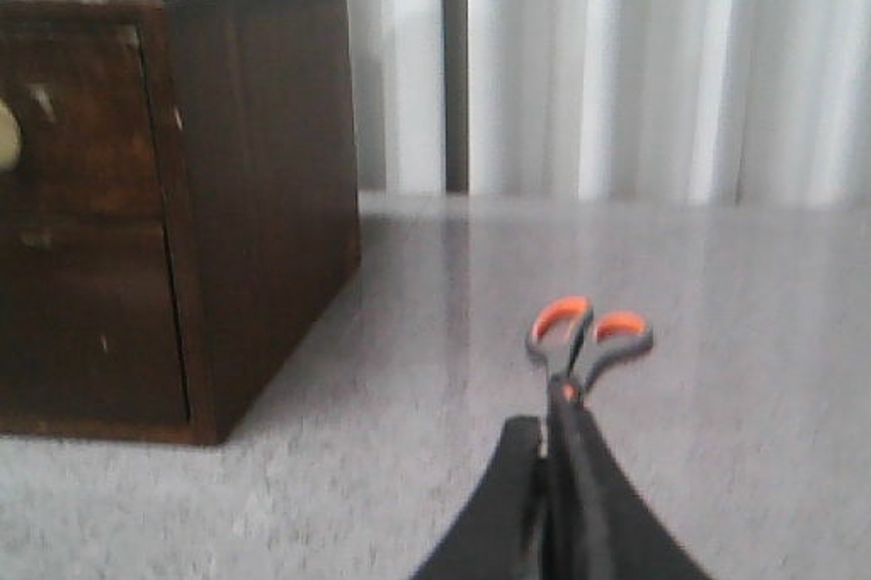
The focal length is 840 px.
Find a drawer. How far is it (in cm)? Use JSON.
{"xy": [72, 89], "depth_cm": 35.4}
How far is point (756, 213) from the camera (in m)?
0.81
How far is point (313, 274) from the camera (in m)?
0.54
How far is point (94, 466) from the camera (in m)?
0.40
